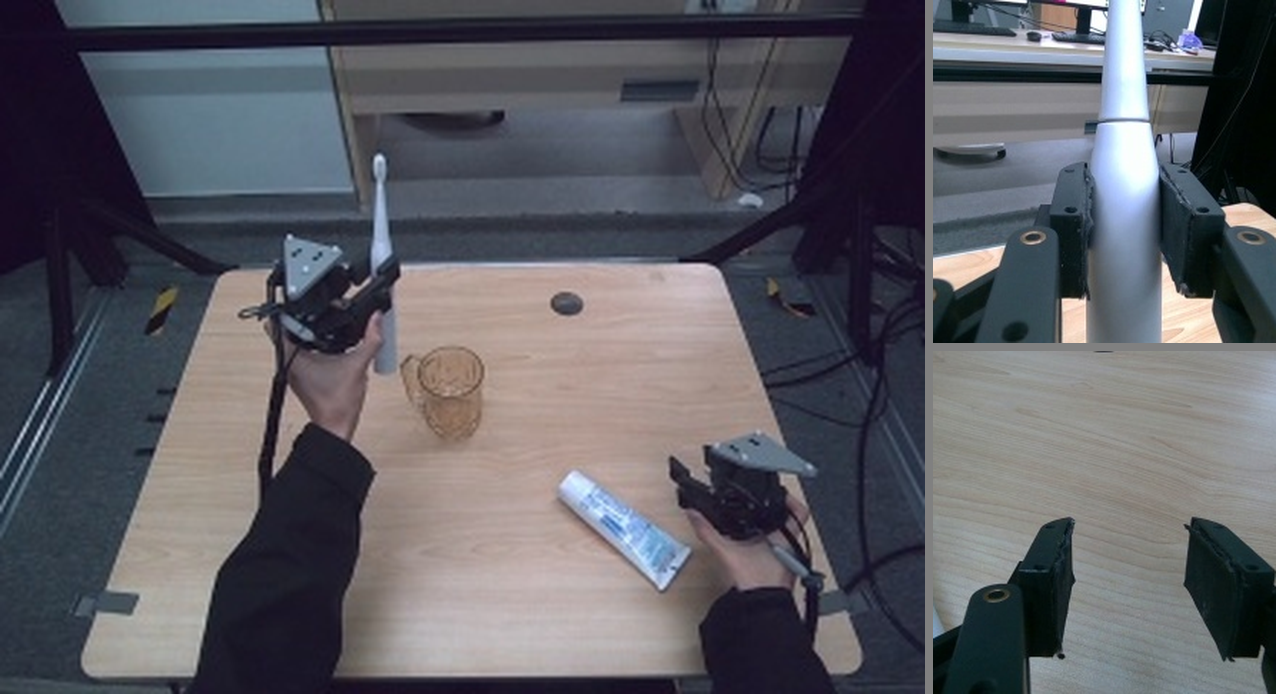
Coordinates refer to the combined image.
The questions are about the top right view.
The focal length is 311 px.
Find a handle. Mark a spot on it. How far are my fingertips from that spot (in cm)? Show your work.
Where the fingertips would meet: at (1118, 189), depth: about 11.2 cm
Handle: at (1123, 236), depth: about 9.3 cm
Forward = object depth - fingertip depth = 9.3 - 11.2 = -1.9 cm
Right of the fingertips: about 0.0 cm
Down from the fingertips: about 1.3 cm
Distance = sqrt(forward^2 + right^2 + down^2) = sqrt((-1.9)^2 + 0.0^2 + 1.3^2) = 2.3 cm
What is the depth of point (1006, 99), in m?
1.246
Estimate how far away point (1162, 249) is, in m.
0.096
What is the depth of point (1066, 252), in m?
0.076
